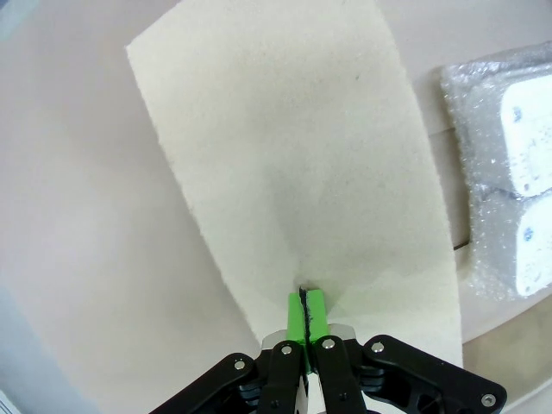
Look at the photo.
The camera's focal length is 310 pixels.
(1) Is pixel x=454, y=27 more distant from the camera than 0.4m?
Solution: no
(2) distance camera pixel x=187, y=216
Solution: Somewhere near 24.1cm.
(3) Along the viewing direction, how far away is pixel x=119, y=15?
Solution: 19.0cm, roughly.
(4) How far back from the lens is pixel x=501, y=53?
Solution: Estimated at 17.4cm.
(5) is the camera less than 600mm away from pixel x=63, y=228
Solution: yes
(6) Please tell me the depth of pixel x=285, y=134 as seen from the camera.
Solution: About 12.2cm.
